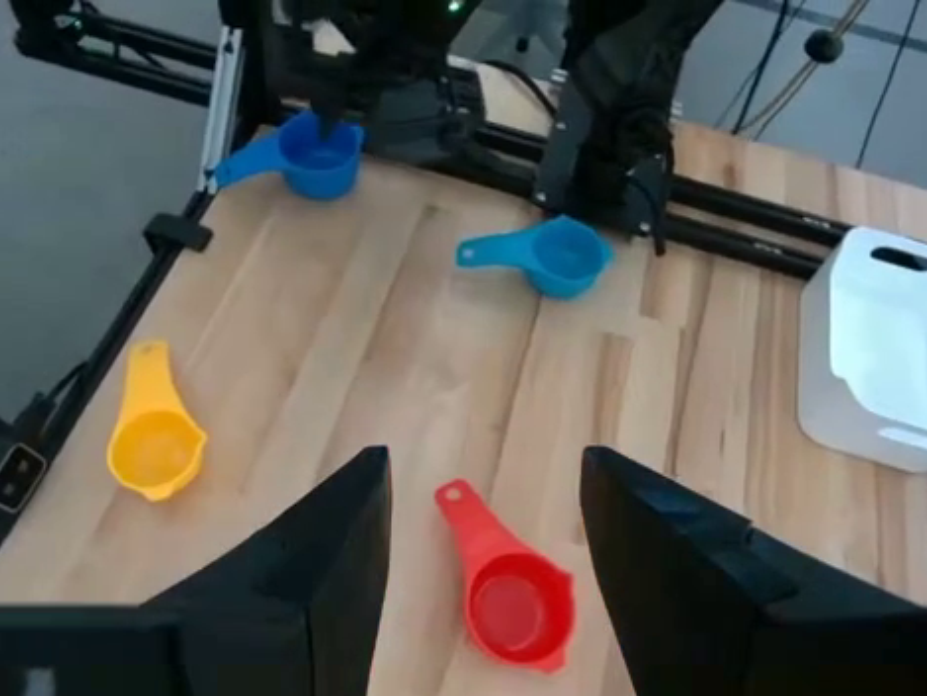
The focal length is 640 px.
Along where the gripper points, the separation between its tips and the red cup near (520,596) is 28.4 cm.
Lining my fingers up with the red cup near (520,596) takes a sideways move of 5.4 cm to the right.
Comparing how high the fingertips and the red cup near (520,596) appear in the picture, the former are higher.
